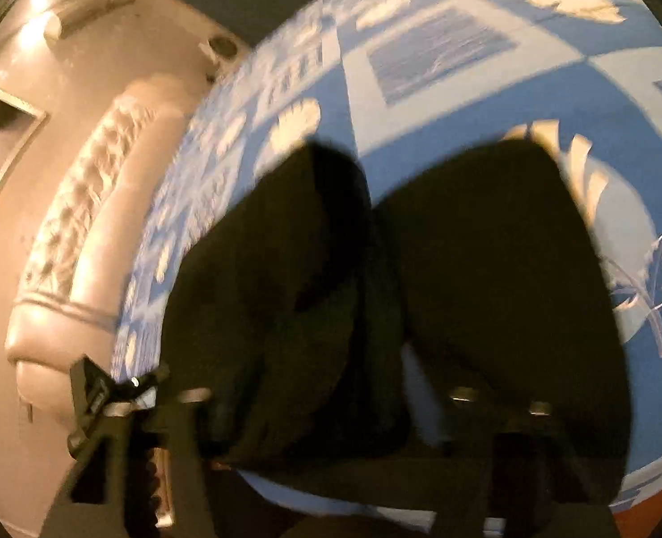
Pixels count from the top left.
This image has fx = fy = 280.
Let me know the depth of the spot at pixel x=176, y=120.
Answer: 50.0 inches from the camera.
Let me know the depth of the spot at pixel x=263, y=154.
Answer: 14.4 inches from the camera.
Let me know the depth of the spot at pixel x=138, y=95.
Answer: 45.2 inches from the camera.
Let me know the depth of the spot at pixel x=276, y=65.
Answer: 22.8 inches from the camera.
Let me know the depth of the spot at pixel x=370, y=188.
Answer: 7.9 inches from the camera.
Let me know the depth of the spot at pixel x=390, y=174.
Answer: 7.6 inches from the camera.
